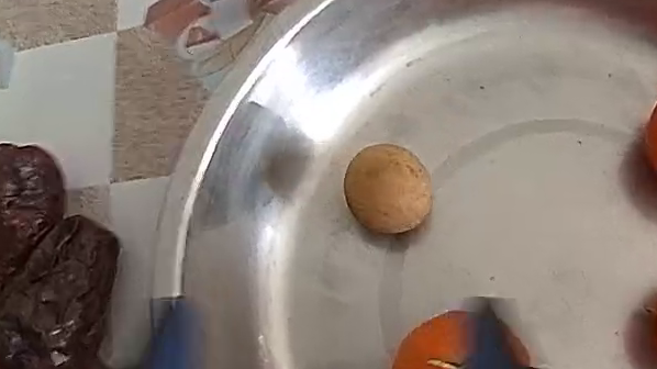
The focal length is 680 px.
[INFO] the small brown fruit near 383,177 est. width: 1.0 in
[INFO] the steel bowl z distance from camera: 8.7 in
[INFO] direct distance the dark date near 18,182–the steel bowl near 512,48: 6.7 in
